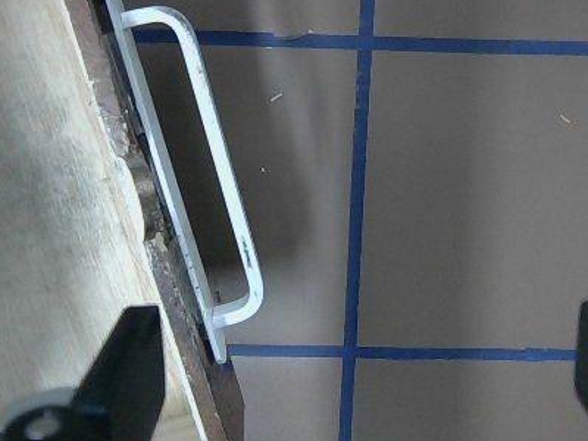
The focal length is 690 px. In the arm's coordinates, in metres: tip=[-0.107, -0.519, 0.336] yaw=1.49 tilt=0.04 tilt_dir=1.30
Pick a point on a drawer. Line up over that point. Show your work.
Drawer: pixel (2, 219)
Going straight down, the gripper lands at: (325, 106)
Offset right in the image ≈ -0.180 m
Offset up in the image ≈ -0.042 m
Image right, in the arm's axes = (cos(yaw), sin(yaw)) = (cos(1.49), sin(1.49)) = (0.081, 0.997)
Image up, in the arm's axes = (-sin(yaw), cos(yaw)) = (-0.997, 0.081)
Move = offset right × image right + offset up × image up = -0.180 × (0.081, 0.997) + (-0.042) × (-0.997, 0.081) = (0.027, -0.183) m
New position = tip + move = (-0.107, -0.519) + (0.027, -0.183) = (-0.080, -0.702) m
Distance to move = √(0.027² + (-0.183)²) = 0.185 m
Lined up already (within 0.02 m)? 0.185 ≥ 0.02, so no
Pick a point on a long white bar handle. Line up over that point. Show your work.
Long white bar handle: pixel (227, 315)
Going straight down, the gripper lands at: (325, 106)
Offset right in the image ≈ -0.056 m
Offset up in the image ≈ -0.083 m
Image right, in the arm's axes = (cos(yaw), sin(yaw)) = (cos(1.49), sin(1.49)) = (0.081, 0.997)
Image up, in the arm's axes = (-sin(yaw), cos(yaw)) = (-0.997, 0.081)
Move = offset right × image right + offset up × image up = -0.056 × (0.081, 0.997) + (-0.083) × (-0.997, 0.081) = (0.078, -0.063) m
New position = tip + move = (-0.107, -0.519) + (0.078, -0.063) = (-0.029, -0.582) m
Distance to move = √(0.078² + (-0.063)²) = 0.100 m
Lined up already (within 0.02 m)? 0.100 ≥ 0.02, so no
